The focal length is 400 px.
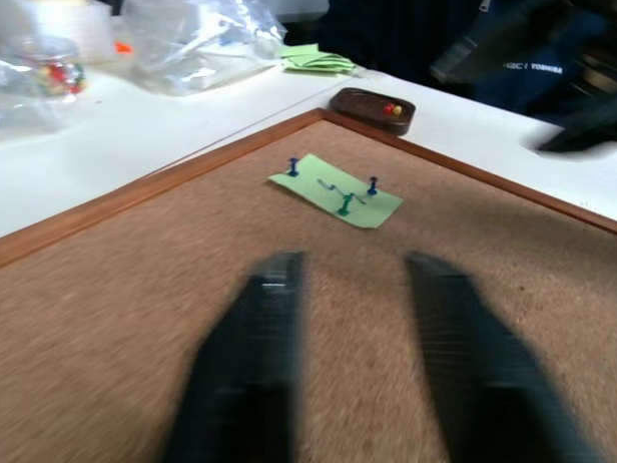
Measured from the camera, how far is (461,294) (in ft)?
0.259

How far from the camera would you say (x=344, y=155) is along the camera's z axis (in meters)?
0.328

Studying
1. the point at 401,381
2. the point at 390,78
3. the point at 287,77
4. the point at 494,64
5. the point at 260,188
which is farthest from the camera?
the point at 390,78

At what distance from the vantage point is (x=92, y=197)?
0.816 ft

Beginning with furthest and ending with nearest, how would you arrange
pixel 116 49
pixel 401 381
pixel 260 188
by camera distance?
pixel 116 49, pixel 260 188, pixel 401 381

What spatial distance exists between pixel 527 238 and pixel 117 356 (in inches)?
10.09

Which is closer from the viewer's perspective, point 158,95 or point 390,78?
point 158,95

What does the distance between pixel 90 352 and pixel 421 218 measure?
0.670 ft

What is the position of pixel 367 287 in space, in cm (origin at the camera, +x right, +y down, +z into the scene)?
(3.0, 2.9, 20.4)

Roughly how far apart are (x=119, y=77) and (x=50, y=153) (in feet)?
0.594

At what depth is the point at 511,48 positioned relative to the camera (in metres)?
0.212

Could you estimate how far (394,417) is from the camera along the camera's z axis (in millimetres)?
148

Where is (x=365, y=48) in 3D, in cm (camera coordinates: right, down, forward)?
(10.8, -34.9, 74.7)

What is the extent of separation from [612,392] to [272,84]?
0.441 meters

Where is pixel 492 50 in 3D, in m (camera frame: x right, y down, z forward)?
(0.100, -0.099, 0.211)

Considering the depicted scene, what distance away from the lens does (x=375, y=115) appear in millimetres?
419

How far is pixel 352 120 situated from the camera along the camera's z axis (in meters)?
0.392

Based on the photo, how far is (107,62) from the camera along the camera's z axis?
1.495ft

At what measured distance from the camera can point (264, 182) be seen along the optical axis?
0.275 meters

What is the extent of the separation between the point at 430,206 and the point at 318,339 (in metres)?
0.151

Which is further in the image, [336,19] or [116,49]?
[336,19]

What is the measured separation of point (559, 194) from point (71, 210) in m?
0.384

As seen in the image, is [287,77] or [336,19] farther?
[336,19]
